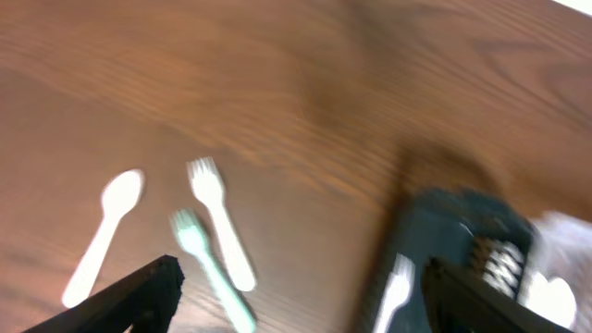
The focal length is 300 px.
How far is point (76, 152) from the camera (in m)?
0.35
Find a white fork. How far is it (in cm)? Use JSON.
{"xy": [204, 177], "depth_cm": 34.9}
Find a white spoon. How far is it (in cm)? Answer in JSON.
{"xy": [122, 191], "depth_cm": 34.2}
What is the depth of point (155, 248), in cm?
34.1
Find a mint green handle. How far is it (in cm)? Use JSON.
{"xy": [239, 314], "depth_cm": 33.7}
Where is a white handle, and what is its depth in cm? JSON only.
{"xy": [241, 274], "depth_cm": 34.1}
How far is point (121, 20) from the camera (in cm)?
36.3
